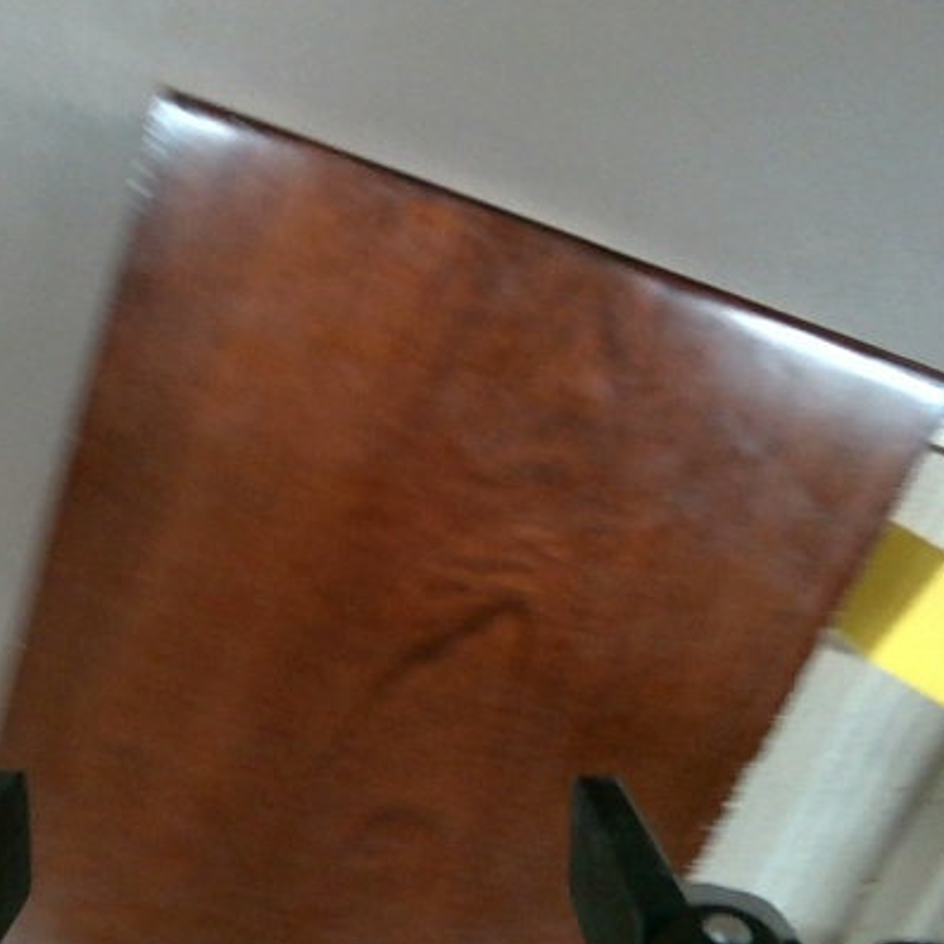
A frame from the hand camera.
how far sideways is the yellow block from the tool tip
In cm, please.
Answer:
right: 22.9 cm
